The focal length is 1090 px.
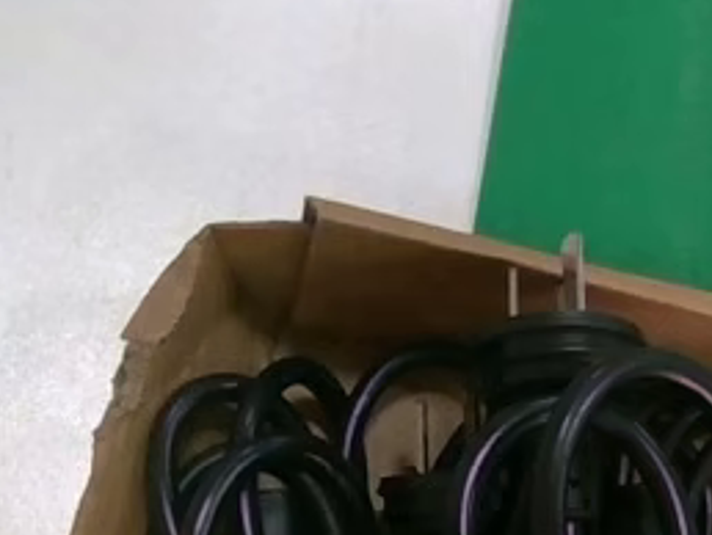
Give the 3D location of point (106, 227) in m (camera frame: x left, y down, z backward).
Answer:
(0.062, -0.009, -0.290)

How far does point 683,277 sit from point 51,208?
17.1 centimetres

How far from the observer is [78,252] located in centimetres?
28.6

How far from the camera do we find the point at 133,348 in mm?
237

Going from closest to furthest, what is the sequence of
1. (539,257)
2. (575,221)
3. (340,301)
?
(539,257) < (340,301) < (575,221)

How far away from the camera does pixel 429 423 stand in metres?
0.274

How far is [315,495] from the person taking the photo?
23.4 cm

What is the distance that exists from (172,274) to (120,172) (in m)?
0.063

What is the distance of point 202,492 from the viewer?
0.224 metres

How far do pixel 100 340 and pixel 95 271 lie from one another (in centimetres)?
1.9

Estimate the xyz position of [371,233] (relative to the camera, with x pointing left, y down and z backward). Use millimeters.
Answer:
(-4, -7, -237)

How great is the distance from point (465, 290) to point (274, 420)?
53 mm

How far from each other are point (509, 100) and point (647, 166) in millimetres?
45

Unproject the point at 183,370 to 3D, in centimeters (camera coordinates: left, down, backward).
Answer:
(3.9, 2.4, -25.3)

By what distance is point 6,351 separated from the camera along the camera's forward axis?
27.3cm

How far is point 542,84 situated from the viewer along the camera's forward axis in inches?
12.87

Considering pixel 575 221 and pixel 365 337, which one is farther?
pixel 575 221

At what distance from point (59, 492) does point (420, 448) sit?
0.086 m

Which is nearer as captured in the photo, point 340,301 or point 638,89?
point 340,301

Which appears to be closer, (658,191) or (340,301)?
(340,301)

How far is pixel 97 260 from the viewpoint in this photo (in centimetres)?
28.6

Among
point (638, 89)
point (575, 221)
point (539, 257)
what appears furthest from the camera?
point (638, 89)

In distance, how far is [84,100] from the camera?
0.305 metres
